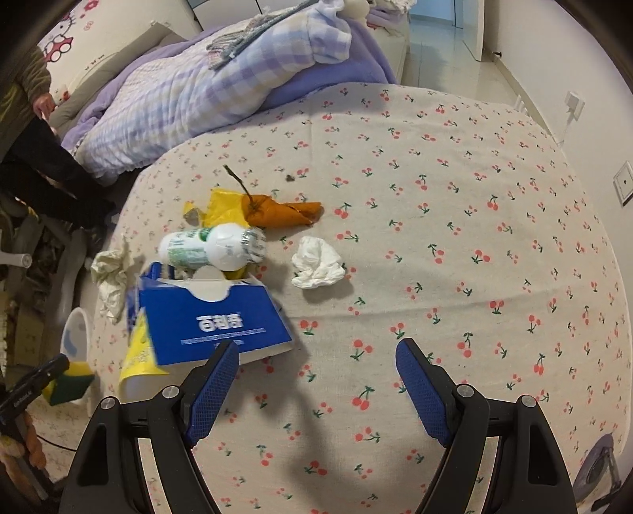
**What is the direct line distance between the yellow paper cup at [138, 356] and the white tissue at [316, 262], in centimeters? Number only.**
14.4

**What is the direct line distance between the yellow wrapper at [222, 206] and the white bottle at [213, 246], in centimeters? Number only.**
7.8

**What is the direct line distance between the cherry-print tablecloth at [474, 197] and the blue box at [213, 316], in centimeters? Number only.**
24.4

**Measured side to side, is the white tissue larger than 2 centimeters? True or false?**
True.

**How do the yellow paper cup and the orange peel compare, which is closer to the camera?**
yellow paper cup

